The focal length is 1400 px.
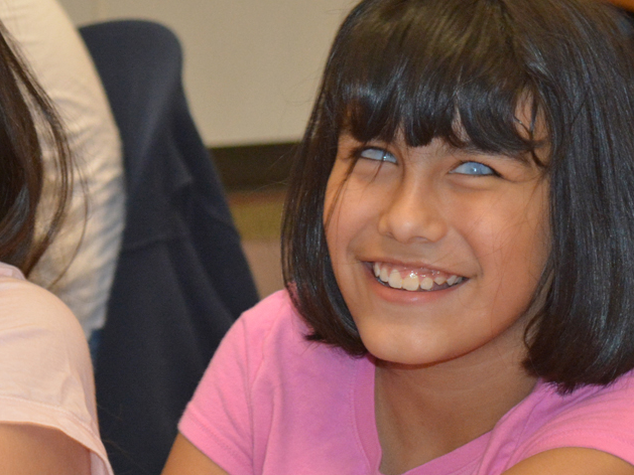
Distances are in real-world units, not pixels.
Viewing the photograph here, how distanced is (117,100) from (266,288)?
0.38 m

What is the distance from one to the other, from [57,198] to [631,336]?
0.59 meters

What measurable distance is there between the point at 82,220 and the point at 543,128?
782mm

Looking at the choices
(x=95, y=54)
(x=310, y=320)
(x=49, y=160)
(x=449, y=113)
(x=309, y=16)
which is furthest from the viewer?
(x=309, y=16)

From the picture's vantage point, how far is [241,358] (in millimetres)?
1226

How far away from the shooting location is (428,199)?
98 cm

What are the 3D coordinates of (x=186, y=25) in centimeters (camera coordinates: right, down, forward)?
(-37, -60, 393)

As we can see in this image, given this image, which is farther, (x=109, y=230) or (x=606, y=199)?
(x=109, y=230)

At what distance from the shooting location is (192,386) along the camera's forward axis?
1.67 metres

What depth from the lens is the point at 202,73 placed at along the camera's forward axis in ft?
13.2

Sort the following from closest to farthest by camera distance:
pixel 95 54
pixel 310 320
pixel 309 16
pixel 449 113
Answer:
pixel 449 113 < pixel 310 320 < pixel 95 54 < pixel 309 16

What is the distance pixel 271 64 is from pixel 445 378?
9.84 feet

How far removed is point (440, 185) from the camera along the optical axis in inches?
38.8

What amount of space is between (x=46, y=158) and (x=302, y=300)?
0.53 metres

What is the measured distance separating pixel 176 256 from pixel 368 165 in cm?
70

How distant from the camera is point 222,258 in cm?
175

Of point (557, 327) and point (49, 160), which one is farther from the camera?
point (49, 160)

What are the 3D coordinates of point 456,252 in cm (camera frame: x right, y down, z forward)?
(10, 1, 99)

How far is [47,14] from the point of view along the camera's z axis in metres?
1.73

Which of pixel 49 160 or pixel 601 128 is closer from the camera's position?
pixel 601 128

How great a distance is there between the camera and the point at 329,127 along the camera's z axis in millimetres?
1050

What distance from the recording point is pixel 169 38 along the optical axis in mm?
1769

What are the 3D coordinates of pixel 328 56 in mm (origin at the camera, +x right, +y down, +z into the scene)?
(8, -134, 1049)
